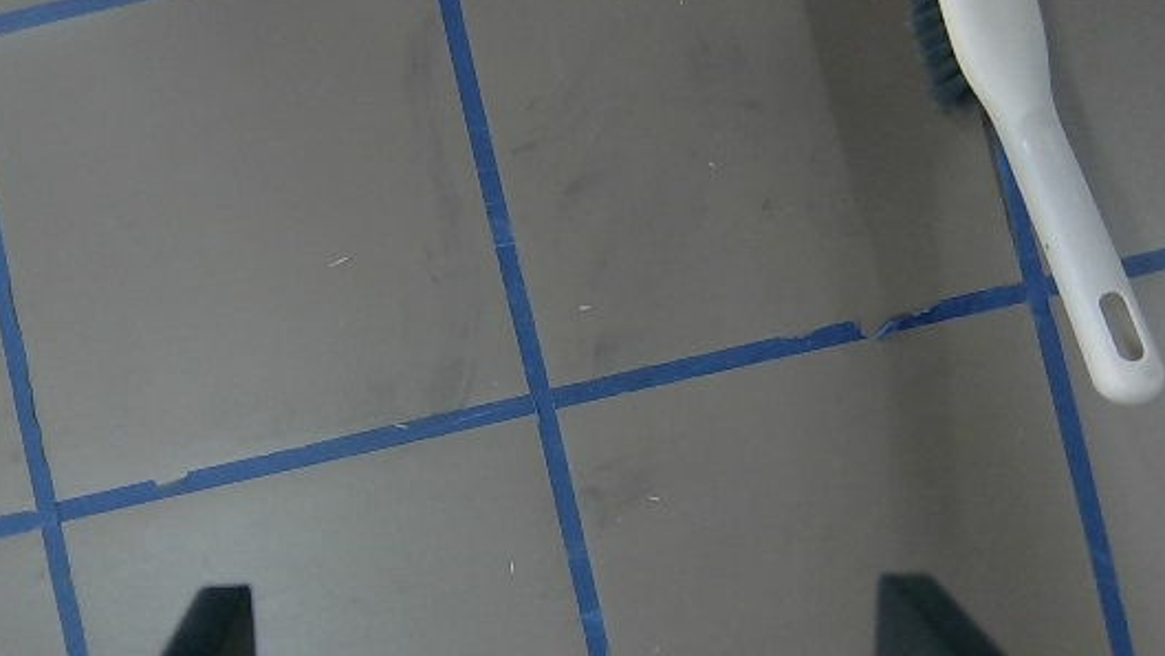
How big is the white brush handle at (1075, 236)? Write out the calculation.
True span ≈ 12.3 cm
Opposite edges: (1029, 112), (1138, 402)
Apparent span = √((1138 - 1029)² + (402 - 112)²) = 310 px
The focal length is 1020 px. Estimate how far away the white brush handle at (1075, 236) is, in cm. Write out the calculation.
Distance from the camera = focal length · true span / apparent span = 1020 · 12.3 / 310 = 40.5 cm
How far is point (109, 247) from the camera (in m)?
0.49
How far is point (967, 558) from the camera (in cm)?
47.7
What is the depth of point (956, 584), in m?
0.48
